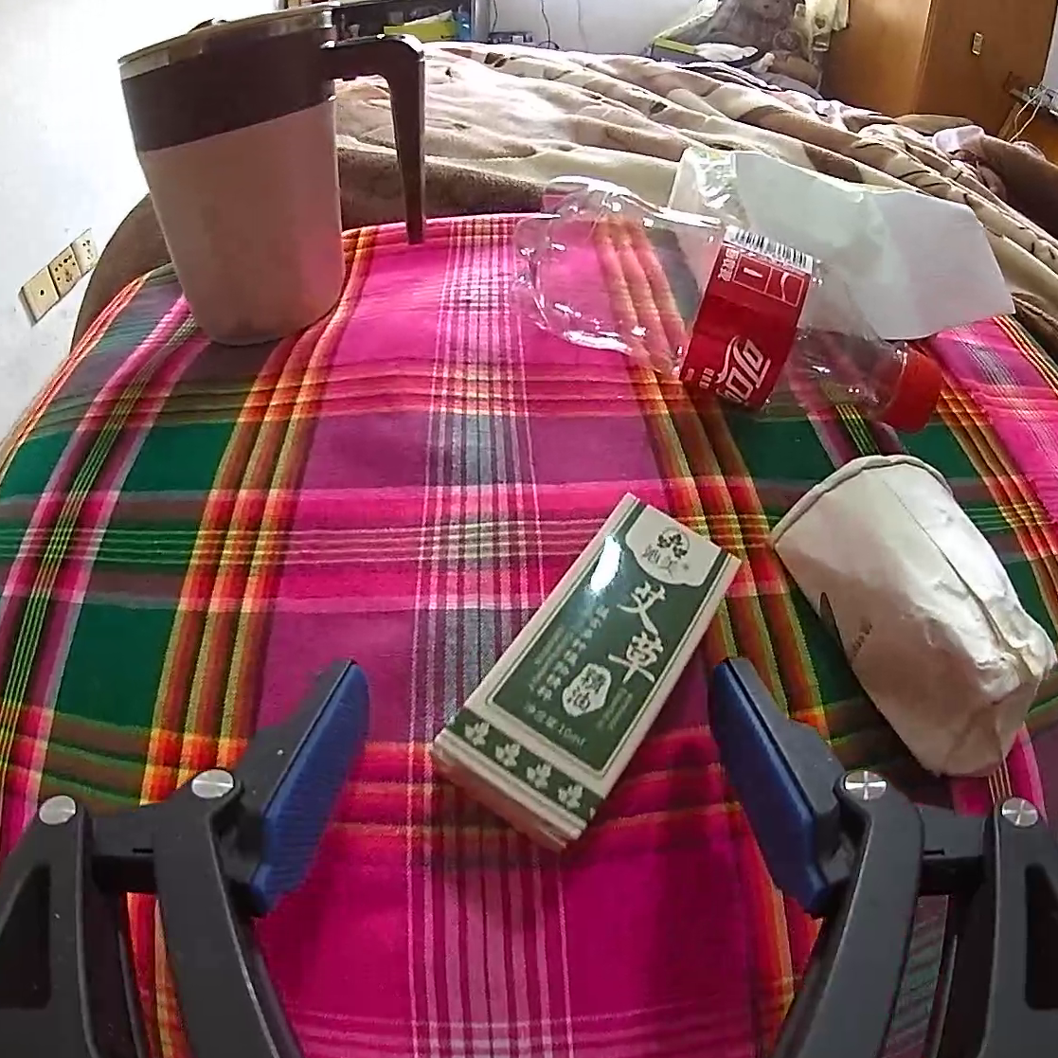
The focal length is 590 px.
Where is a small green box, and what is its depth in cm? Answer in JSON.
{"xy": [557, 719], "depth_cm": 9.7}
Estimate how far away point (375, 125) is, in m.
0.465
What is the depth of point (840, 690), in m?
0.133
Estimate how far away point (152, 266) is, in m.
0.393
